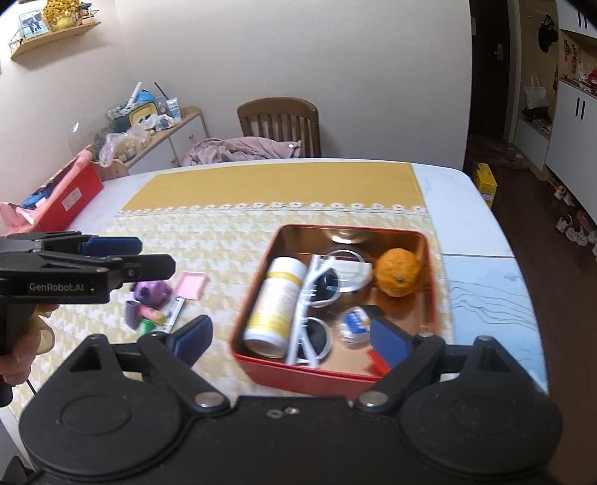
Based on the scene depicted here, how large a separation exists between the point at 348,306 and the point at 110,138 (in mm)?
965

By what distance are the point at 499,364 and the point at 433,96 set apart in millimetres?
1272

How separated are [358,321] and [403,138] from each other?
1142mm

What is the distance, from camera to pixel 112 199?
26.95 inches

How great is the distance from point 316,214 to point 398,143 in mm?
952

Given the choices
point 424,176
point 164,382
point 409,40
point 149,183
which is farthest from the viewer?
point 409,40

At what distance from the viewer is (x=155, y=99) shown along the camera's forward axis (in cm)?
108.3

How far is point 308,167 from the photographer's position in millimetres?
580

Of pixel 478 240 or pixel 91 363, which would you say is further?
pixel 478 240

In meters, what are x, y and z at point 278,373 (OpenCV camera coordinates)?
(-0.012, 0.102, 0.223)

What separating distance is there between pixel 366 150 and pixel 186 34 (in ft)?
3.42

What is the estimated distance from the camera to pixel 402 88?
0.97 meters

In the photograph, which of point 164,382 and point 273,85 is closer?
point 164,382

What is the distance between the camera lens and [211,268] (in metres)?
0.40

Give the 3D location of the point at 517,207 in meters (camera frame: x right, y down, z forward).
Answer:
(1.587, -0.329, 1.461)

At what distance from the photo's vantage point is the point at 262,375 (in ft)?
0.79

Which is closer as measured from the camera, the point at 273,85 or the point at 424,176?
the point at 424,176

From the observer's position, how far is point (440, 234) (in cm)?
38.4

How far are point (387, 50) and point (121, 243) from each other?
3.923ft

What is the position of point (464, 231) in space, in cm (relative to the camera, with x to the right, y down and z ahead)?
(27.2, -3.6, 37.9)

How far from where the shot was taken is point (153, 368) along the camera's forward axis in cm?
6.8

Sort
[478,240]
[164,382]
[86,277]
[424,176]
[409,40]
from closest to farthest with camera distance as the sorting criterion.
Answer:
[164,382] < [86,277] < [478,240] < [424,176] < [409,40]

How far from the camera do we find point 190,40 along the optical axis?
944mm
